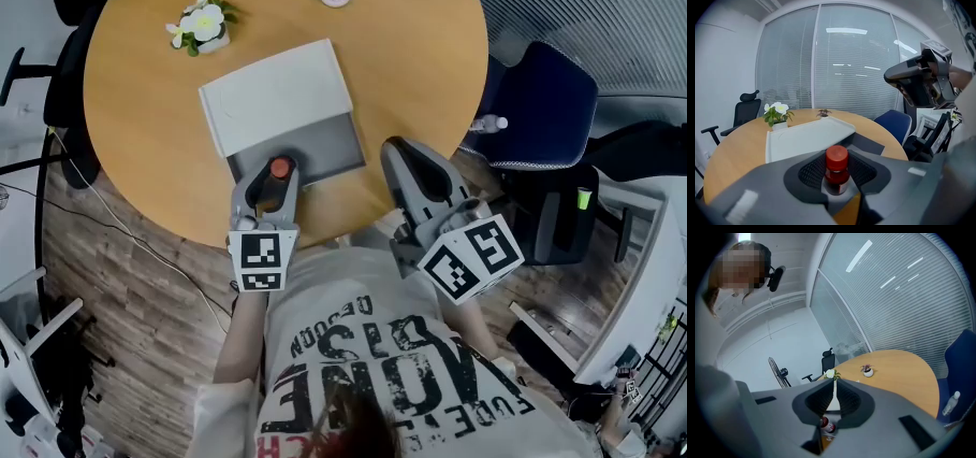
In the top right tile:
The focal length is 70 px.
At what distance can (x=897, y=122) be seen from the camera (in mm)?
505

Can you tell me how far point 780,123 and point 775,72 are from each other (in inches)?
39.39

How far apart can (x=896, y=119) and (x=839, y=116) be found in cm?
51.7

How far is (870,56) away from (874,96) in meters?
0.495

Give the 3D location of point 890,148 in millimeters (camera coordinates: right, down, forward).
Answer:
(217, 140, 221)

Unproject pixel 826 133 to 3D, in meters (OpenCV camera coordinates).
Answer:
(-0.025, 0.062, 0.210)

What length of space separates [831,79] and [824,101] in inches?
10.53

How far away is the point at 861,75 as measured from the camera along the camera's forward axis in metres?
0.764

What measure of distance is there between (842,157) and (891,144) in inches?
11.47

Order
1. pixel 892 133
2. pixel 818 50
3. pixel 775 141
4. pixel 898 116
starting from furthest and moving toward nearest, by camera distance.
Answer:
pixel 818 50, pixel 898 116, pixel 892 133, pixel 775 141

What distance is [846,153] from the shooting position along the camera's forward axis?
86 millimetres

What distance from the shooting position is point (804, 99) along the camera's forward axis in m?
0.872

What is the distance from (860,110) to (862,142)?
2.312ft

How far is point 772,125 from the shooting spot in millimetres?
229

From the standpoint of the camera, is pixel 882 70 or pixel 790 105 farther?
pixel 790 105

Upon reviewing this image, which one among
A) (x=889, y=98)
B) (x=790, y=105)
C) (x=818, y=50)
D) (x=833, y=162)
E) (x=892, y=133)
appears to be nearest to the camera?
(x=833, y=162)

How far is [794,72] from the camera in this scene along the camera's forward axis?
2.566 feet

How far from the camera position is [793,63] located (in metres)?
0.749

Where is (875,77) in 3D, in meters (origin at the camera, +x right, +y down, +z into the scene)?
(0.476, -0.419, 0.757)

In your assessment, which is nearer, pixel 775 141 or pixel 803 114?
pixel 775 141

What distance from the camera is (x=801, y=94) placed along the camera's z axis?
852mm

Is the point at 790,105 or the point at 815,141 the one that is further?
the point at 790,105

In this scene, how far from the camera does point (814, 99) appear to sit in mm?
850
